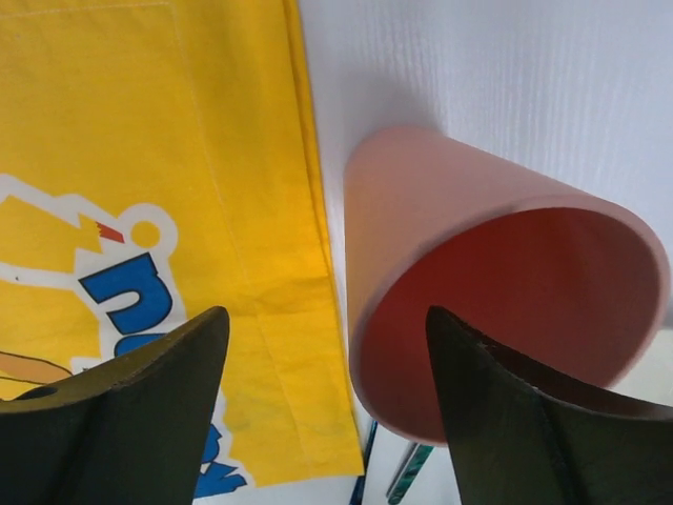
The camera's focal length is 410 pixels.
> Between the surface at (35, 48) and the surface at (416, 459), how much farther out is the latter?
16.9cm more distance.
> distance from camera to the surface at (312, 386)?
The depth is 28.6cm.
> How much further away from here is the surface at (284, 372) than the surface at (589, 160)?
By about 5.3cm.
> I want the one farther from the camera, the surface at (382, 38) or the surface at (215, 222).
Probably the surface at (215, 222).
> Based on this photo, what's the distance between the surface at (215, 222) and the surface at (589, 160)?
Around 20.5cm, point to point.
